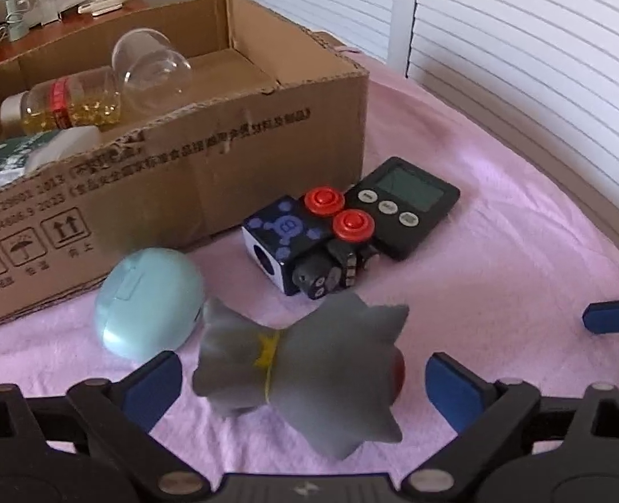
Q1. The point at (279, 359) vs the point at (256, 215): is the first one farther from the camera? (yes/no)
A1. no

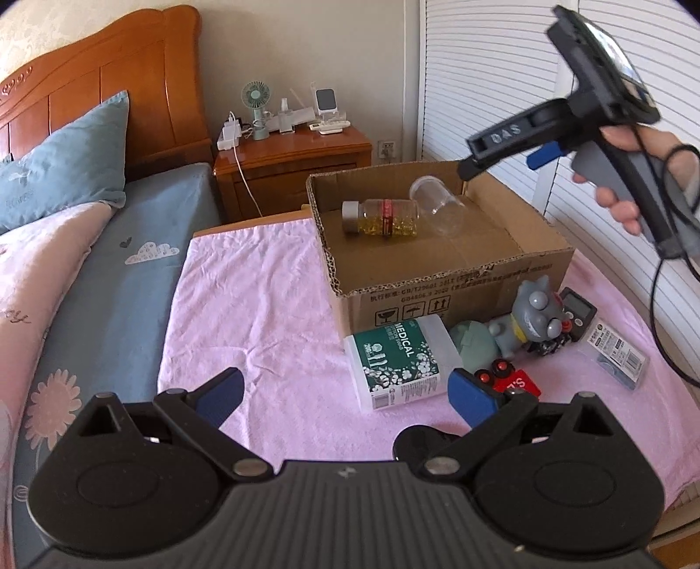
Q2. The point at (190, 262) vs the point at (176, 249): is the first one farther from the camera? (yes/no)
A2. no

